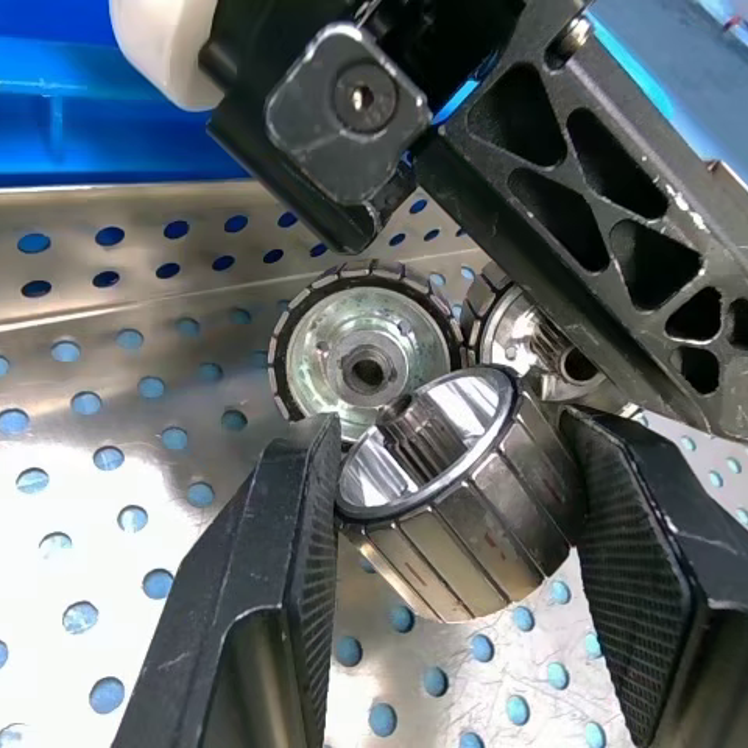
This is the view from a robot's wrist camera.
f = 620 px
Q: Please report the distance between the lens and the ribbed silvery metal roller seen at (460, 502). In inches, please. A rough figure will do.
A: 3 in
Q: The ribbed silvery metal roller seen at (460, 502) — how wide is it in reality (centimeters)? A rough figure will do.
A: 3 cm
